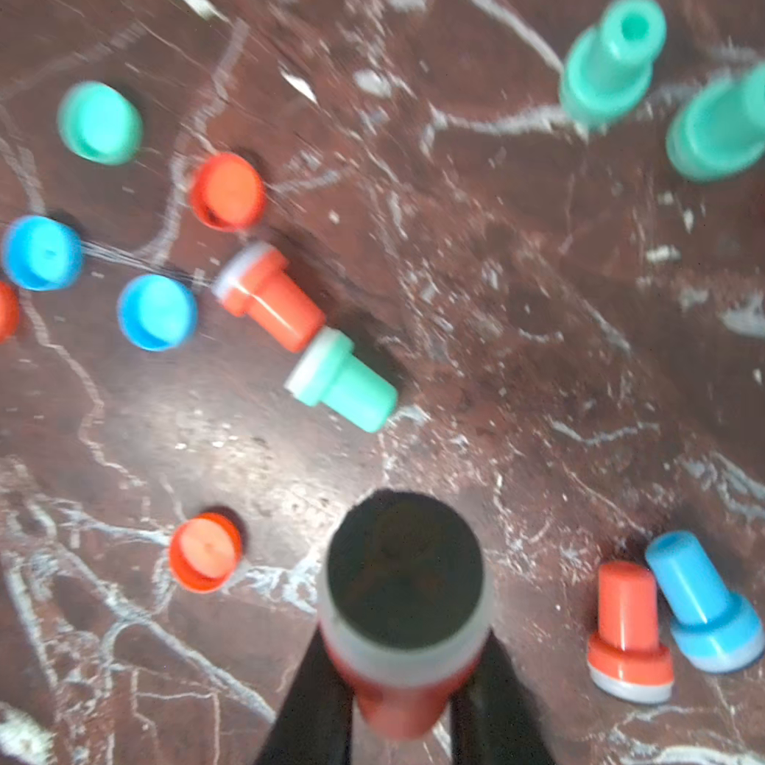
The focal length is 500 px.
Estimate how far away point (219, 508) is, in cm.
19.6
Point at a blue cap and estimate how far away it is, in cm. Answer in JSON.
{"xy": [157, 302], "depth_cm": 19.3}
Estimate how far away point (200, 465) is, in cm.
19.6
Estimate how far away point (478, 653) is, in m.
0.07
